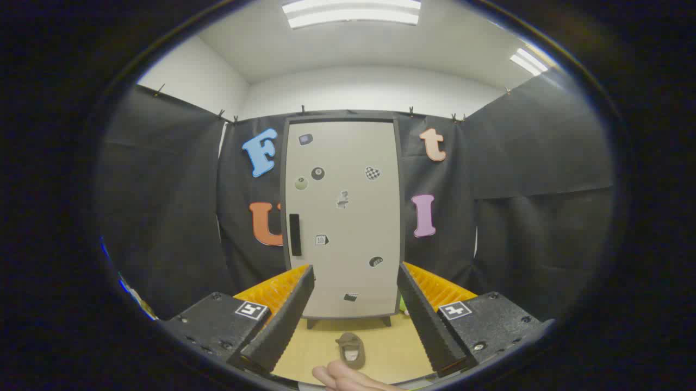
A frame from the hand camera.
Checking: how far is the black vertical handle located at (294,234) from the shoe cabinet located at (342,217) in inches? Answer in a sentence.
The real-world distance between the black vertical handle located at (294,234) and the shoe cabinet located at (342,217) is approximately 6.4 inches.
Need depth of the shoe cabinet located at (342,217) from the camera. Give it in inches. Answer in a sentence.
The shoe cabinet located at (342,217) is at a depth of 21.4 inches.
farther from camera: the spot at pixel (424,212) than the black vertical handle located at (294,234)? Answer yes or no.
Yes
